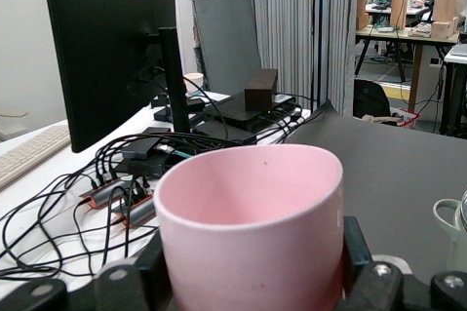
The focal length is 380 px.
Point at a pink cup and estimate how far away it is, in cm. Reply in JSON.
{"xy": [242, 289], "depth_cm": 10.7}
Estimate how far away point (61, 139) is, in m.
1.041
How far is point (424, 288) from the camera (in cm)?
11.3
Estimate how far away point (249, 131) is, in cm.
106.7
